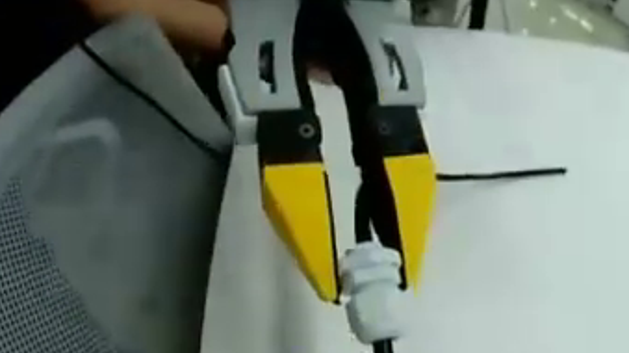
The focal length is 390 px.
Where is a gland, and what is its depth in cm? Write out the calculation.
Pixel: (373, 285)
Edge pixels: (366, 242), (377, 340)
Span in pixels = sqrt((377 - 366)^2 + (340 - 242)^2) = 99 px
Actual span: about 3.2 cm
Depth = focal length * actual span / span in pixels = 390 * 3.2 / 99 = 12.6 cm
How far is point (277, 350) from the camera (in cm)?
23.9
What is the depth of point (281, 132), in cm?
13.7
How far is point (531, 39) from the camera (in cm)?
64.4
